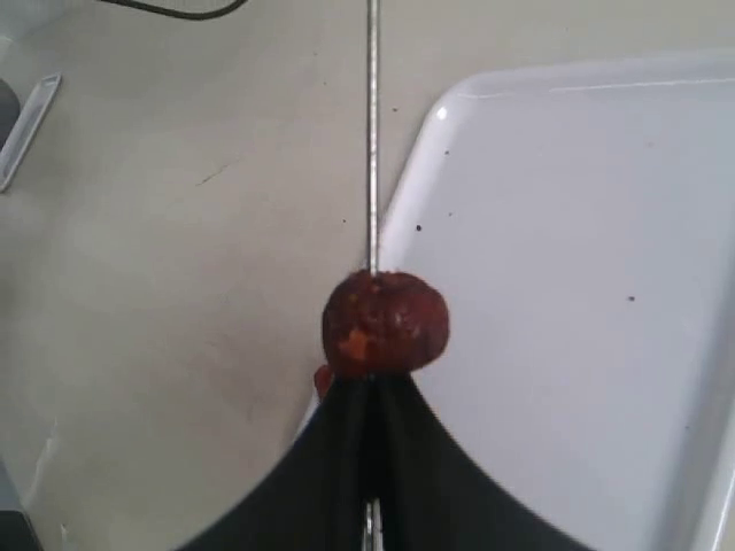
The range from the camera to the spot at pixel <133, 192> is sixty-two centimetres.
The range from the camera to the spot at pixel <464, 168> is thirty-one centimetres.
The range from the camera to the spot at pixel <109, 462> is forty-four centimetres.
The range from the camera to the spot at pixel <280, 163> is forty-five centimetres.
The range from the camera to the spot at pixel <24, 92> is one hundred twenty-six centimetres.
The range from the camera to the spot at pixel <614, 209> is twenty-five centimetres.
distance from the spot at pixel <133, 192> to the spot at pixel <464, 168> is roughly forty-four centimetres
